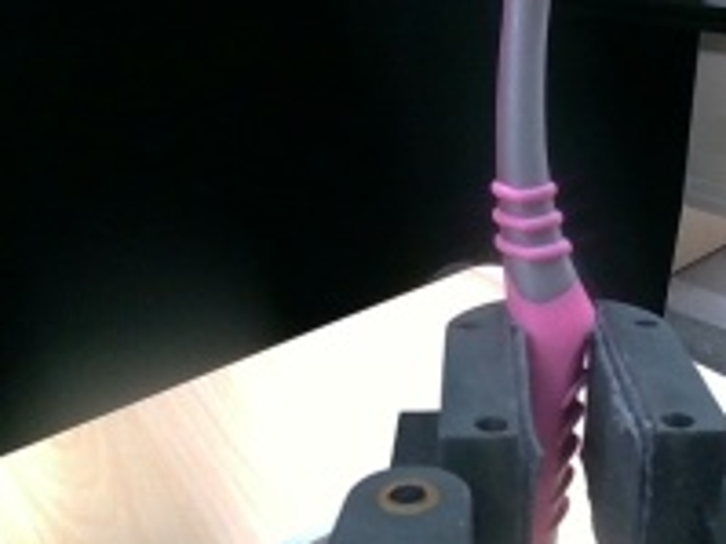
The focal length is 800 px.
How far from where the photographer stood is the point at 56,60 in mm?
788

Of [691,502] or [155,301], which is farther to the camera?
[155,301]

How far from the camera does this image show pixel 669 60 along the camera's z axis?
1.264 meters

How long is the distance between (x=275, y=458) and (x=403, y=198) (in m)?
0.589

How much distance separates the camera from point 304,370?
1.823ft

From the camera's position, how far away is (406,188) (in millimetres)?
1016

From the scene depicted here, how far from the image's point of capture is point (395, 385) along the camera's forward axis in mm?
520

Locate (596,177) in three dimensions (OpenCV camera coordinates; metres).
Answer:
(0.371, -0.150, 1.226)

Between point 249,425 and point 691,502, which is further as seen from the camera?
point 249,425

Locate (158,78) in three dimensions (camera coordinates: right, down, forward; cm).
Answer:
(-19.7, -19.0, 83.5)

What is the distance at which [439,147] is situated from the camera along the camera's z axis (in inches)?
40.40

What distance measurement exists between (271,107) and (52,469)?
505 mm

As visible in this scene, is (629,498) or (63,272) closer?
(629,498)

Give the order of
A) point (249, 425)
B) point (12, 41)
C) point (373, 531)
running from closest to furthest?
point (373, 531) < point (249, 425) < point (12, 41)

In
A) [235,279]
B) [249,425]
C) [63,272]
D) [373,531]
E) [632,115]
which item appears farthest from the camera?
[632,115]

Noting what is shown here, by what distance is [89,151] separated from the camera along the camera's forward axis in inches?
32.37

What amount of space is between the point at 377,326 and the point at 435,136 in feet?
1.588

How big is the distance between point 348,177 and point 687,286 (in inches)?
46.40

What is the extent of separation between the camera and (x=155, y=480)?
478mm

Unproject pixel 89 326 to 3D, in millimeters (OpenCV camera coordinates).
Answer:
(-277, 58, 867)

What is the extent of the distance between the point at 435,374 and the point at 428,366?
0.47 inches

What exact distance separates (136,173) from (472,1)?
0.459 meters

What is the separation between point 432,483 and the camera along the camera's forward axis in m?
0.069
